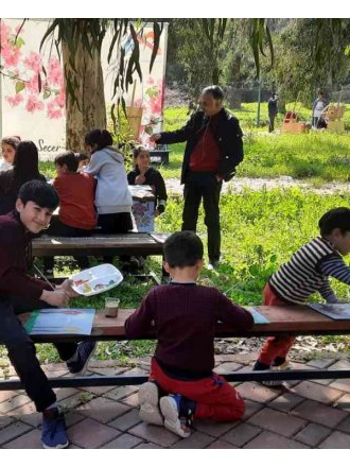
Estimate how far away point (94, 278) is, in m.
4.18
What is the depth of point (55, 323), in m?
3.88
